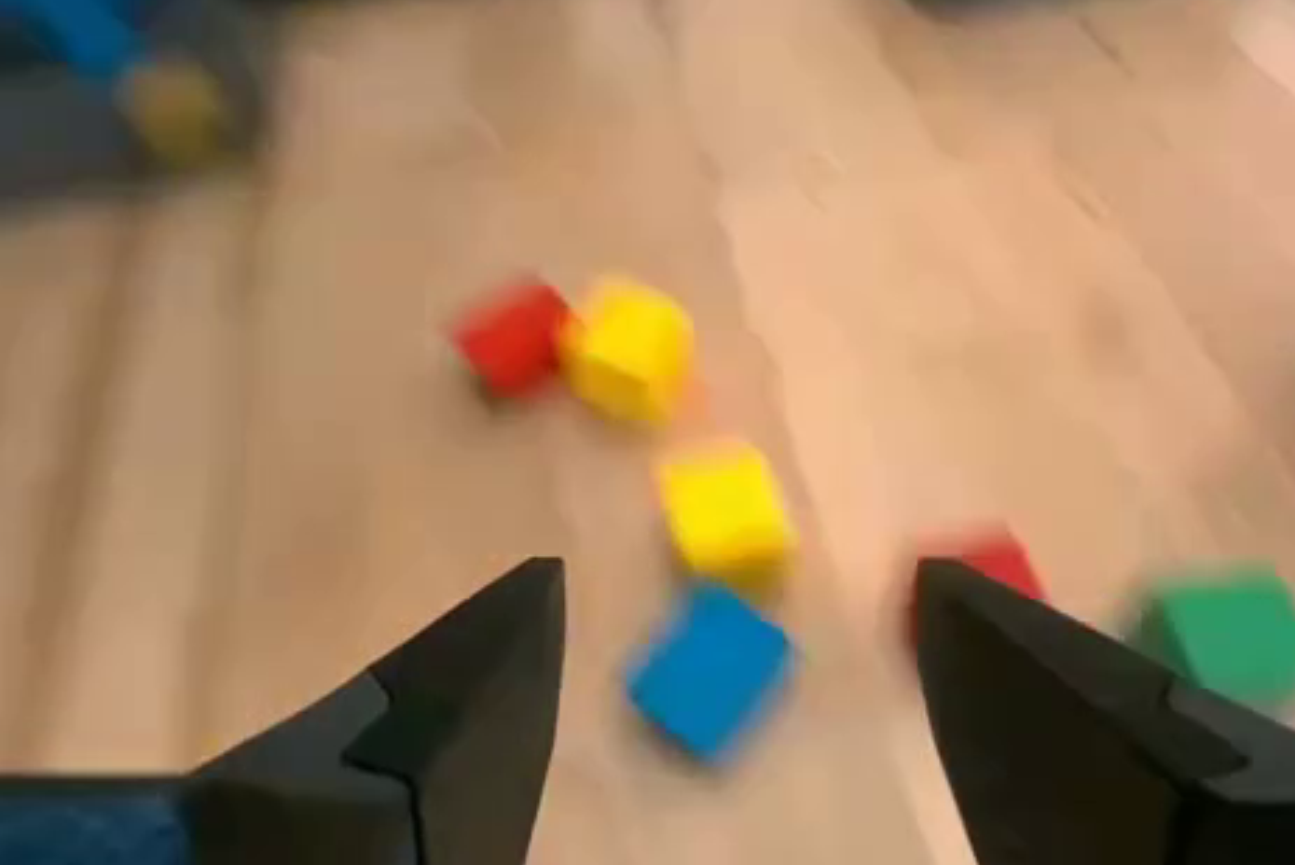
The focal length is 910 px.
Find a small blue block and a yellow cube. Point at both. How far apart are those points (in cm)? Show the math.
Small blue block: pixel (709, 670), depth ≈ 23.3 cm
Yellow cube: pixel (728, 510), depth ≈ 24.9 cm
Gap in the image plane ≈ 4.0 cm
Depth gap = 24.9 - 23.3 = 1.6 cm
Total distance = √(gap in the image plane² + depth gap²) = √(4.0² + 1.6²) = 4.3 cm
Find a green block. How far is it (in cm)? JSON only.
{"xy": [1232, 625], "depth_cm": 21.6}
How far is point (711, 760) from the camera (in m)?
0.22
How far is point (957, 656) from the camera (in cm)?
9.1
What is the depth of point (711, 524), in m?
0.25
